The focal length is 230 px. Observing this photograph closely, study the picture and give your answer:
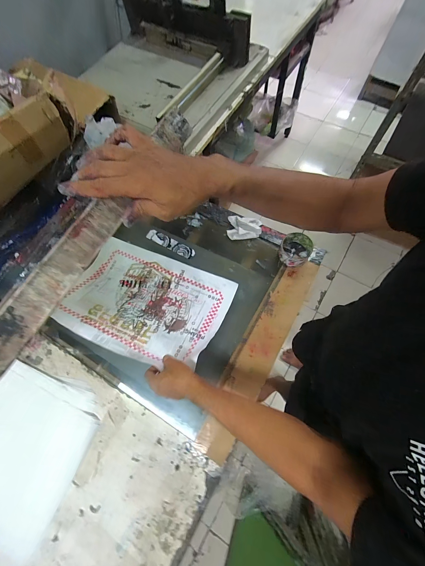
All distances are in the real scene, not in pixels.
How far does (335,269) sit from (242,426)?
4.252ft

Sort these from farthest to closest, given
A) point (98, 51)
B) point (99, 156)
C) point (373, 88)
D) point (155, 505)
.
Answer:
point (373, 88) > point (98, 51) > point (155, 505) > point (99, 156)

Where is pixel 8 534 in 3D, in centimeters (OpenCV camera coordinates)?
(-42.4, 52.3, 47.8)

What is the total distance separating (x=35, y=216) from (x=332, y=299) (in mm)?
1489

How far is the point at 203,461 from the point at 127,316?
36.9 centimetres

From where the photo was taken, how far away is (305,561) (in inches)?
26.20

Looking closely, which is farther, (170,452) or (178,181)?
(170,452)

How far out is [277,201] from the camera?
1.051 ft

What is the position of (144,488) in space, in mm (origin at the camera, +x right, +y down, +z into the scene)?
(-145, 438, 489)

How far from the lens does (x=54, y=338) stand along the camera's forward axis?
603mm

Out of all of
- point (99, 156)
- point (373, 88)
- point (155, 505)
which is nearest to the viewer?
point (99, 156)

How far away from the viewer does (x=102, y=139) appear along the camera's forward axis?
0.575 meters

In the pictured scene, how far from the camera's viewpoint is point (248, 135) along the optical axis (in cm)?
151.1

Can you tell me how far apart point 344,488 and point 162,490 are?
0.401m

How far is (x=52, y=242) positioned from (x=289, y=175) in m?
0.601

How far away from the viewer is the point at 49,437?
606mm

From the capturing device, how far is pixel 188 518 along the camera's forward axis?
0.465 metres

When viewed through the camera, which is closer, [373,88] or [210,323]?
[210,323]

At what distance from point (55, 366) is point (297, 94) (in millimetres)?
1996

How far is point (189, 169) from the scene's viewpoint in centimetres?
27.2

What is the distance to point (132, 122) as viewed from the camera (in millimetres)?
870

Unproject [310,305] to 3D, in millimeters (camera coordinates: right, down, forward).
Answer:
(580, 134, 1369)

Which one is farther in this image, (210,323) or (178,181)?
(210,323)
